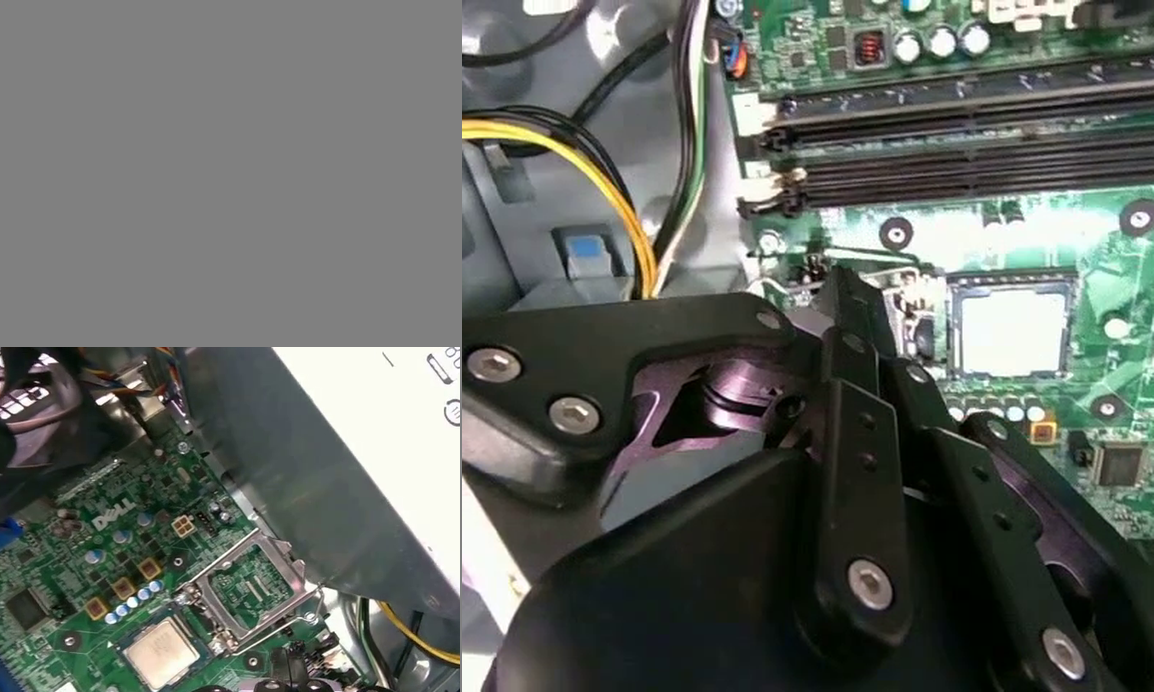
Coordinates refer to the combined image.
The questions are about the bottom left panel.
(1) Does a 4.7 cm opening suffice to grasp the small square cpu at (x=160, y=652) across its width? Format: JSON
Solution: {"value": true}
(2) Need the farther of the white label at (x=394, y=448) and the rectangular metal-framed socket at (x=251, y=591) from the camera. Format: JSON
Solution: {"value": "rectangular metal-framed socket"}
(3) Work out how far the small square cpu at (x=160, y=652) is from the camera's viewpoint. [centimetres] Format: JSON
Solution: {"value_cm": 19.2}
